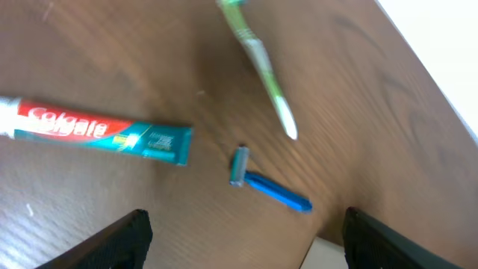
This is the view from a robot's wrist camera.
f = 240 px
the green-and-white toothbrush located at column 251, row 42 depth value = 26.4 cm
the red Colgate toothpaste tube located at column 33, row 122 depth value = 16.8 cm
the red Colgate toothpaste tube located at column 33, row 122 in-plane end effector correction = left by 14.4 cm, up by 0.7 cm
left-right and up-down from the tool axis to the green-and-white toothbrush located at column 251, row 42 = right by 1.1 cm, up by 4.7 cm
